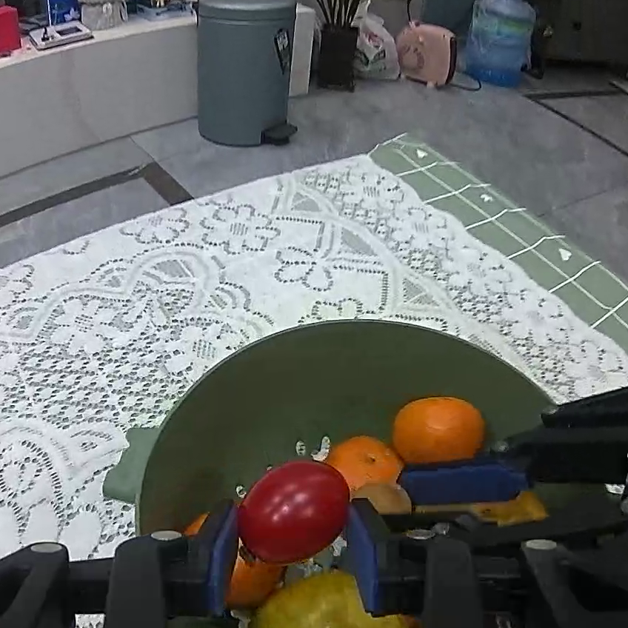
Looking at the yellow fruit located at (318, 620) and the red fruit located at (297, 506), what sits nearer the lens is the red fruit.
